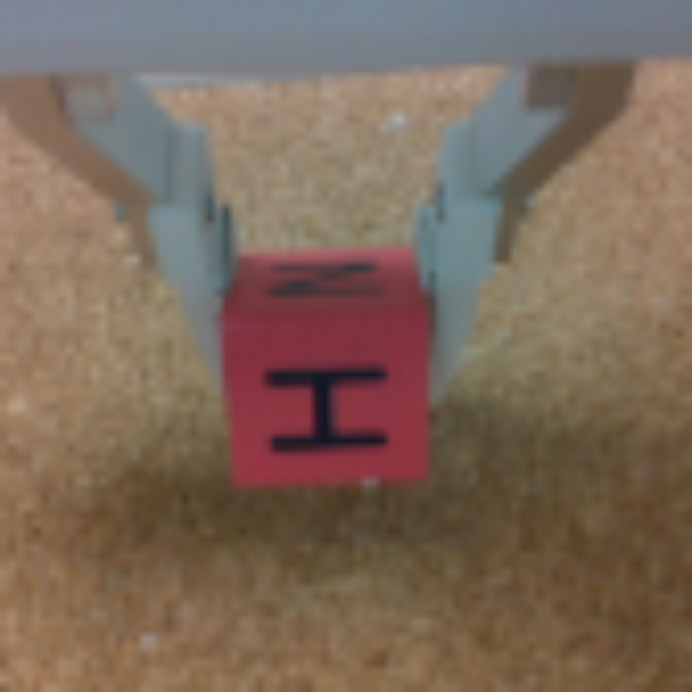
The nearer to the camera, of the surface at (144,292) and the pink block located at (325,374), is the pink block located at (325,374).
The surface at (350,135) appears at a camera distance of 0.282 metres.
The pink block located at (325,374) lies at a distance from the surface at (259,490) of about 0.042 metres.
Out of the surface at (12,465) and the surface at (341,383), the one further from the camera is the surface at (12,465).
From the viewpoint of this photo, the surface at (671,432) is 0.185 metres away.
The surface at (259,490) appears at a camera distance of 0.184 metres.
